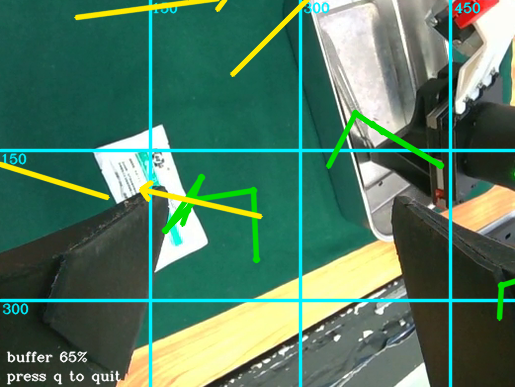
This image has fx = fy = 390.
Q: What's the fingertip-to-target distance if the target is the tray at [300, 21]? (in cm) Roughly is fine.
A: 19
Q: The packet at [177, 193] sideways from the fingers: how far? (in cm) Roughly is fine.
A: left 7
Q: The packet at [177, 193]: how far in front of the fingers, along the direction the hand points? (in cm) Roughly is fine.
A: 7
